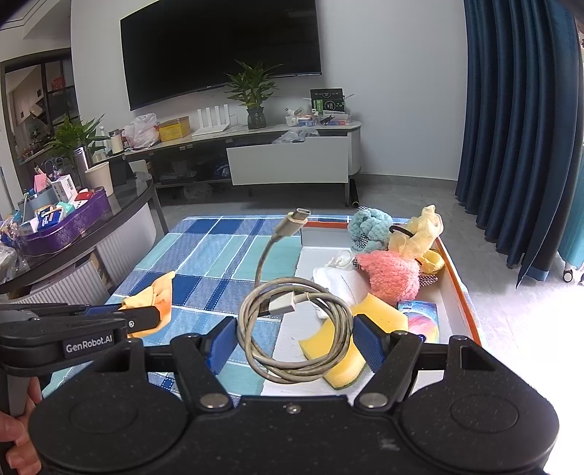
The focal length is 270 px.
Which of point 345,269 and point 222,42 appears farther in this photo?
point 222,42

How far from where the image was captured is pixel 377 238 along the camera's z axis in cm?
34.4

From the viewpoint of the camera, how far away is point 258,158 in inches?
46.77

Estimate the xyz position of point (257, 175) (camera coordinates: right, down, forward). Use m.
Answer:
(-0.172, -0.392, 1.241)

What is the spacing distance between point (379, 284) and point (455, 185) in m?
1.581

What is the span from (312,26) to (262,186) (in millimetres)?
1017

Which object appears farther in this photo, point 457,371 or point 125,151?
point 125,151

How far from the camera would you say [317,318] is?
12.33 inches

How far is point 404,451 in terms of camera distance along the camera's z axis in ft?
0.128

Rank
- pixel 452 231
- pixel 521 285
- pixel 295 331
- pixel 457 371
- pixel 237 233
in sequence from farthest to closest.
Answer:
pixel 452 231, pixel 521 285, pixel 237 233, pixel 295 331, pixel 457 371

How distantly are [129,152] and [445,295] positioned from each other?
5.557ft

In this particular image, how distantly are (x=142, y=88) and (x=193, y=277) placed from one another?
1643 millimetres

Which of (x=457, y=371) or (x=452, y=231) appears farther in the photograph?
(x=452, y=231)

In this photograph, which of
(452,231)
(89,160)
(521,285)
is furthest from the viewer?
(452,231)

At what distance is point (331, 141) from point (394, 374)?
3.834ft

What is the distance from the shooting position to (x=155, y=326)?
214 millimetres

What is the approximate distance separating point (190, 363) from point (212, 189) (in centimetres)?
163.1

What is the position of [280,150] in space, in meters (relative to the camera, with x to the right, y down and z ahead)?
(-0.060, -0.483, 1.155)

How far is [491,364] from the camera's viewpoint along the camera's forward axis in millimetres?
65

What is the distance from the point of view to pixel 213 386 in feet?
0.207

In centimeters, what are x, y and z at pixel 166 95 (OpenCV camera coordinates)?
(-78.6, -100.6, 132.5)

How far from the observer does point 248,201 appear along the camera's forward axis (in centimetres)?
150.2

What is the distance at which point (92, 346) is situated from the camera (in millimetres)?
132
